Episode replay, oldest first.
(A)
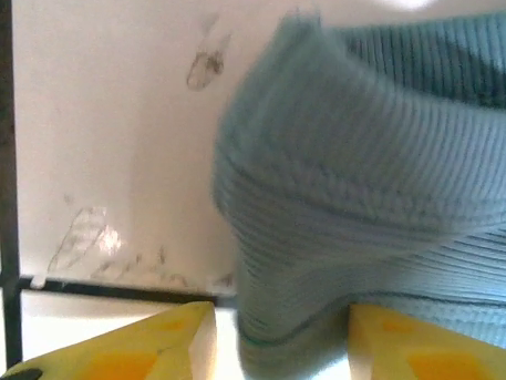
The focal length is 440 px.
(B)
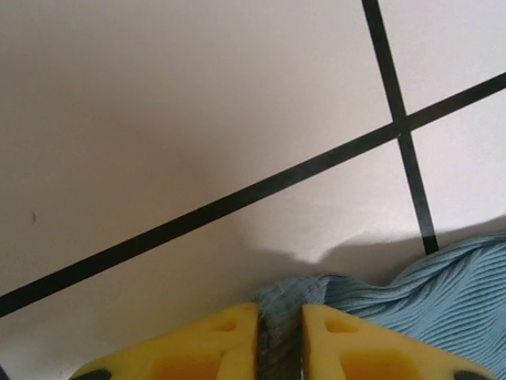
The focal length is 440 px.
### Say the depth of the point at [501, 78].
10.4 cm

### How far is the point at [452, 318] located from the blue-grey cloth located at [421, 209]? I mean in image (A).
3.1 cm

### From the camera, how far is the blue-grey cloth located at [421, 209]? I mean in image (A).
7.9 cm

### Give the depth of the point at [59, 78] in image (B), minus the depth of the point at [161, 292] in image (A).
-2.1 cm

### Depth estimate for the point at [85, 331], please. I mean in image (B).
9.3 cm

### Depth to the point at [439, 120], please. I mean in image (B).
10.3 cm

